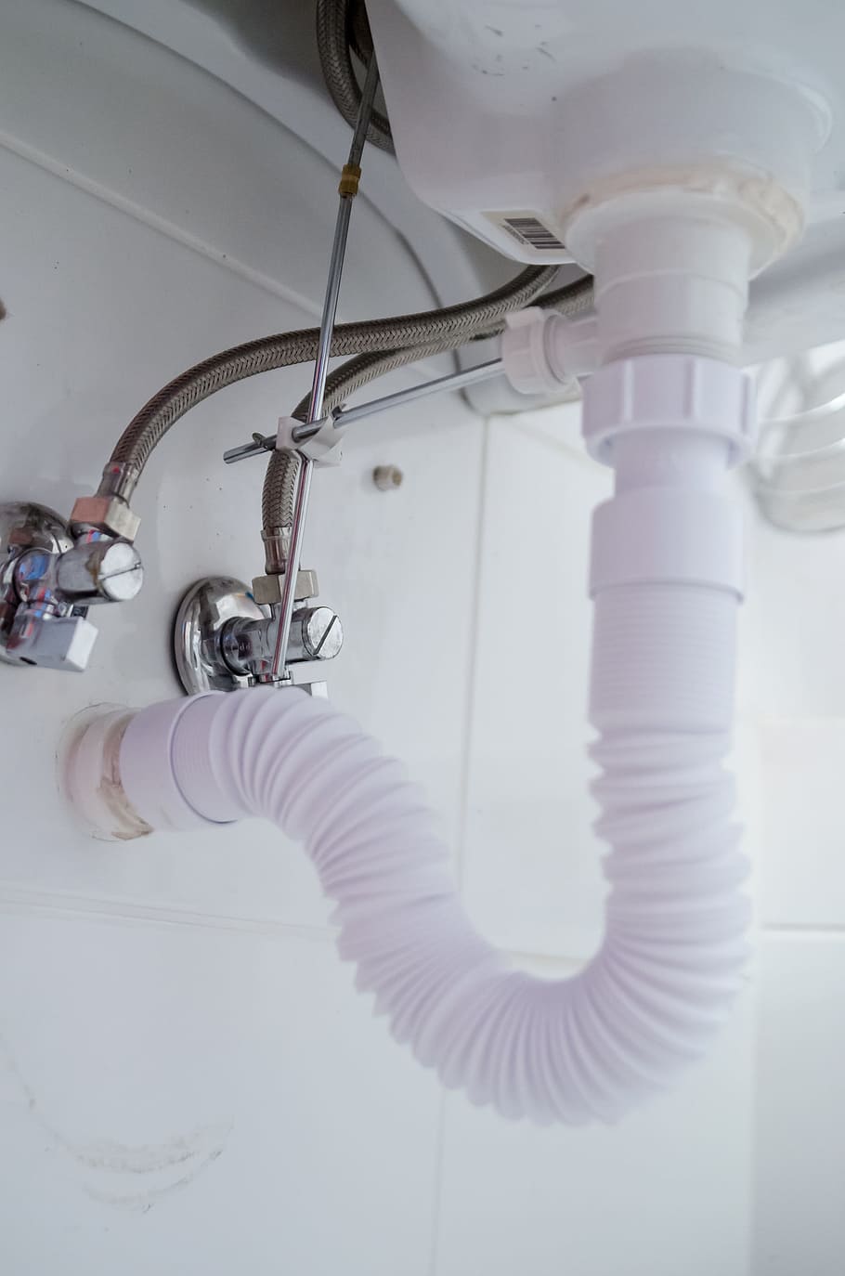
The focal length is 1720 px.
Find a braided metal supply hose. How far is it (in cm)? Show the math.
Location: (304, 351)
Edges: (105, 470), (552, 270)
Span in the image = √((552 − 105)² + (470 − 270)²) = 490 px
True span ≈ 17.5 cm
Depth = focal length × true span / span in the image = 1720 × 17.5 / 490 = 61.4 cm
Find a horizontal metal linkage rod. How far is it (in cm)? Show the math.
Location: (371, 407)
Edges: (224, 458), (501, 364)
Span in the image = √((501 − 224)² + (458 − 364)²) = 293 px
True span ≈ 10.2 cm
Depth = focal length × true span / span in the image = 1720 × 10.2 / 293 = 59.9 cm
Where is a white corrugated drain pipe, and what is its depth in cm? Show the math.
Location: (632, 751)
Edges: (389, 1013), (747, 260)
Span in the image = √((747 − 389)² + (1013 − 260)²) = 834 px
True span ≈ 23.8 cm
Depth = focal length × true span / span in the image = 1720 × 23.8 / 834 = 49.1 cm
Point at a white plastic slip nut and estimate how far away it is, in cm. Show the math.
Location: (669, 401)
Edges: (583, 403), (753, 401)
Span in the image = √((753 − 583)² + (403 − 401)²) = 170 px
True span ≈ 4.9 cm
Depth = focal length × true span / span in the image = 1720 × 4.9 / 170 = 49.6 cm
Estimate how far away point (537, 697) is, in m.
0.799
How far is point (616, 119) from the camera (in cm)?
50.1
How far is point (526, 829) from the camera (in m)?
0.781
